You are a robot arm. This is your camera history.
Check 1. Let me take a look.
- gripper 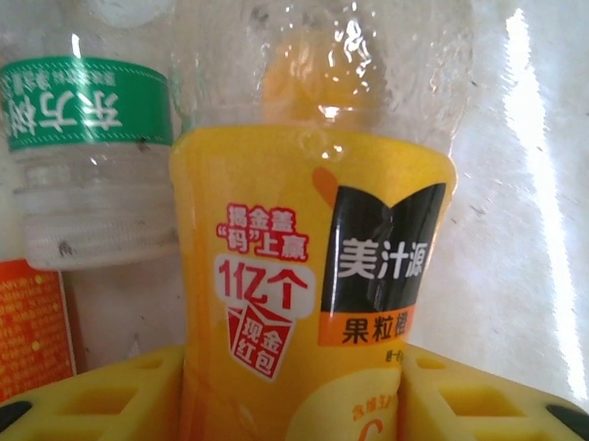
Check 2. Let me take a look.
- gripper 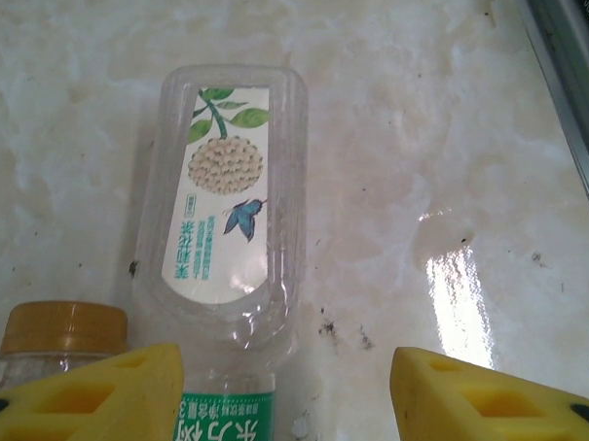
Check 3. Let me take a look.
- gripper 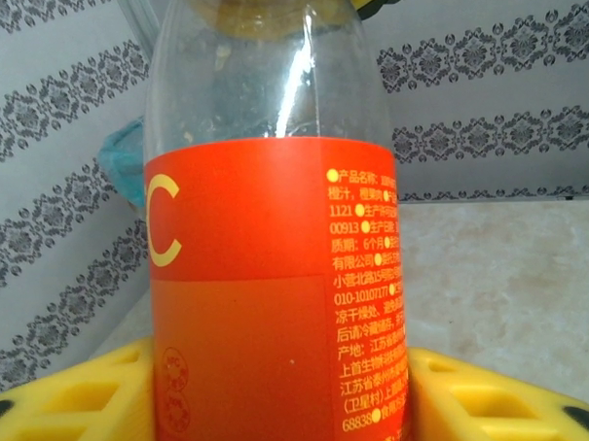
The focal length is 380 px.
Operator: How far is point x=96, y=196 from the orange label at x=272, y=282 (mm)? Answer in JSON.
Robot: {"value_mm": 654}
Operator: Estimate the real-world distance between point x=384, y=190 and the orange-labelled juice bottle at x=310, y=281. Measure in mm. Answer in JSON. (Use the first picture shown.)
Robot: {"value_mm": 18}
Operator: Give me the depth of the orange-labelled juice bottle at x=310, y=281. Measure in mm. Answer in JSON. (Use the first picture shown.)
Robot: {"value_mm": 60}
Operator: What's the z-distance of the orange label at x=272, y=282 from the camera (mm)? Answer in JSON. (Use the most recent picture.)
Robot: {"value_mm": 62}
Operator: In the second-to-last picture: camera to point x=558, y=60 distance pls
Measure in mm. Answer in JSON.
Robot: {"value_mm": 210}
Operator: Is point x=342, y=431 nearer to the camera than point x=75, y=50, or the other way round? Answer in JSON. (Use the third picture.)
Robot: {"value": "point x=342, y=431"}
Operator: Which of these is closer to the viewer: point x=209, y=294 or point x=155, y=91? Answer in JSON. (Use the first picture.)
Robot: {"value": "point x=209, y=294"}
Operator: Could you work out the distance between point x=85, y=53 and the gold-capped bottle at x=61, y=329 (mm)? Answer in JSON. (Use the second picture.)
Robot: {"value_mm": 170}
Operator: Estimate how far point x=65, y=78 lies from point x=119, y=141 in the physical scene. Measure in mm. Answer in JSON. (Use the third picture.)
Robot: {"value_mm": 211}
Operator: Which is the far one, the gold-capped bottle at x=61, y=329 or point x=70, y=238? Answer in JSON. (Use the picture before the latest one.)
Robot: {"value": "point x=70, y=238"}
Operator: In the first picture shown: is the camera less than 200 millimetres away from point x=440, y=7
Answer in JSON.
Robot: {"value": true}
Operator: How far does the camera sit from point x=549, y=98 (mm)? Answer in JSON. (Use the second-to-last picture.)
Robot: {"value_mm": 203}
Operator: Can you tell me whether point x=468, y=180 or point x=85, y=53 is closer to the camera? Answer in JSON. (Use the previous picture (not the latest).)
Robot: {"value": "point x=468, y=180"}
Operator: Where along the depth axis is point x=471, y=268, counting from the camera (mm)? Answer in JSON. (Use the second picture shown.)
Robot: {"value_mm": 172}
